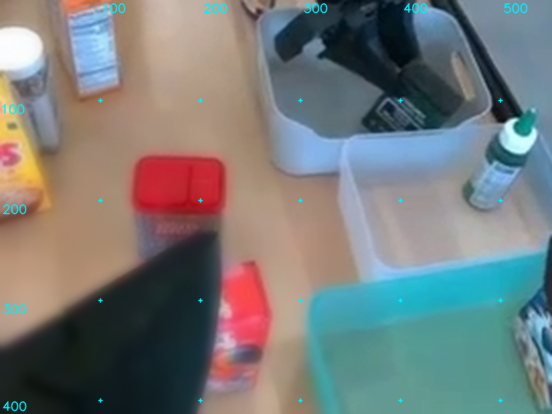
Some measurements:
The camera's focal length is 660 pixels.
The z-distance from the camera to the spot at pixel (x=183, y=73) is 0.644 m.
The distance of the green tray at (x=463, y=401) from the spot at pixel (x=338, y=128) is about 0.267 m.
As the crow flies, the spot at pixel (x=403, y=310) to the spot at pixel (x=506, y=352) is 0.092 m.
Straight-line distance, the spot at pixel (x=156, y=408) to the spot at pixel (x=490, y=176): 0.512 m.
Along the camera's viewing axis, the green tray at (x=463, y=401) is 0.498 m out.
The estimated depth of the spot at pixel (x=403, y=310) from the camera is 0.514 m.
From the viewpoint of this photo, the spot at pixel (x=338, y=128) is 0.622 m away.
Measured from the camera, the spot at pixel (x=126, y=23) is 0.671 m away.
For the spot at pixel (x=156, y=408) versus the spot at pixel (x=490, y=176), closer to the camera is the spot at pixel (x=156, y=408).
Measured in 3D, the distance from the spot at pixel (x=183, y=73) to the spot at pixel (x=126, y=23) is 0.089 m.
